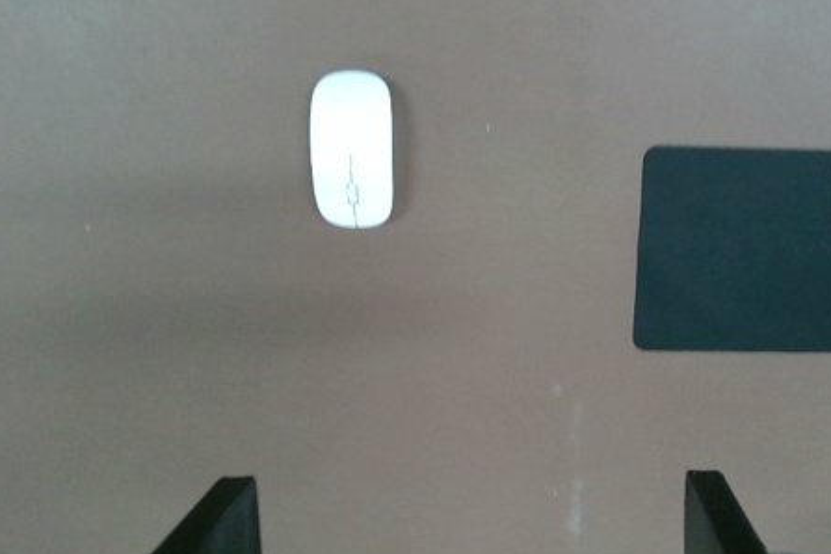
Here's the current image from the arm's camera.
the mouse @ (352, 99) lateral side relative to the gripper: left
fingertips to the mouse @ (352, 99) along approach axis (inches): 14.0
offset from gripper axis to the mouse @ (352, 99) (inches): left: 4.3, then up: 4.4
